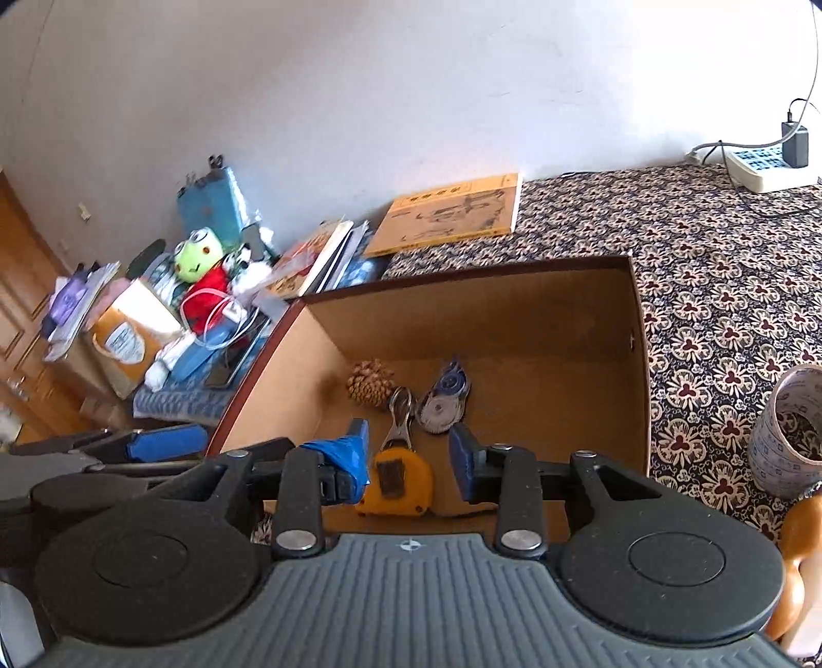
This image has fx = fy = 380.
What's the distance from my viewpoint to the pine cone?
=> 0.360 m.
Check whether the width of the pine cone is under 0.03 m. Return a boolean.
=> False
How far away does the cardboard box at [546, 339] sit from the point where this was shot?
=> 0.336 m.
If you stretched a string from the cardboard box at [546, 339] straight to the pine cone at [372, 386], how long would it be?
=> 0.168 m.
